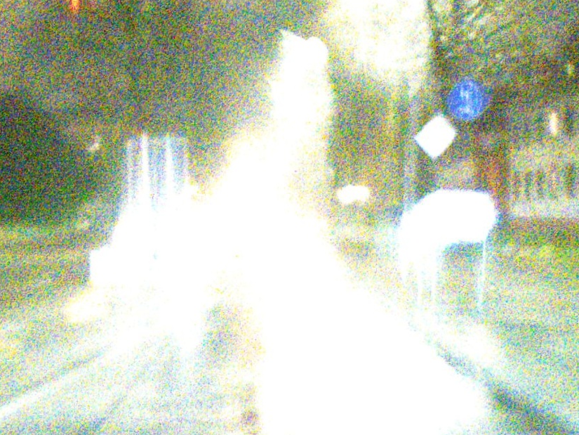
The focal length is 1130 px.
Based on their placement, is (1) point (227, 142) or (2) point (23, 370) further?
(1) point (227, 142)

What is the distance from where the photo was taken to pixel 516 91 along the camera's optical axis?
19103 mm

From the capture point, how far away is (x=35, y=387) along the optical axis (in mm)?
10021

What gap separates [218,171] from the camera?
2496 centimetres

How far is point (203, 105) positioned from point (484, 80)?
772 cm

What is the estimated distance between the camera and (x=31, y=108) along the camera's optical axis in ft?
196

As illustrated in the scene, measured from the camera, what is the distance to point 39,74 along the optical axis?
42219 millimetres

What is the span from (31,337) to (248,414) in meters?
5.53

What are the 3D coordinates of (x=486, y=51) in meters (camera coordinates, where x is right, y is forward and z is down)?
(3.28, 19.06, -2.64)

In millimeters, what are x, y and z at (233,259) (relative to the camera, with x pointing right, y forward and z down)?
(-1250, 25001, 884)

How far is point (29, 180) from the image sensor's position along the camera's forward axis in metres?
55.8

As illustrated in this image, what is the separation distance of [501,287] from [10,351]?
30.5ft

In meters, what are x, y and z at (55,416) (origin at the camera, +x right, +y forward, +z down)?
(-1.81, 8.70, 1.46)

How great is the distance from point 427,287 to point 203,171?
254 inches

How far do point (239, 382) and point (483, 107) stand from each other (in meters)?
9.91

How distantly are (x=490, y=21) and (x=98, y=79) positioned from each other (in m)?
21.3

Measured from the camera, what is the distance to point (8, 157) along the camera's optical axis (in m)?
56.1

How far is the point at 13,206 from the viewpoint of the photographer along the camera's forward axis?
183ft

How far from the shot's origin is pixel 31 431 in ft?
26.4
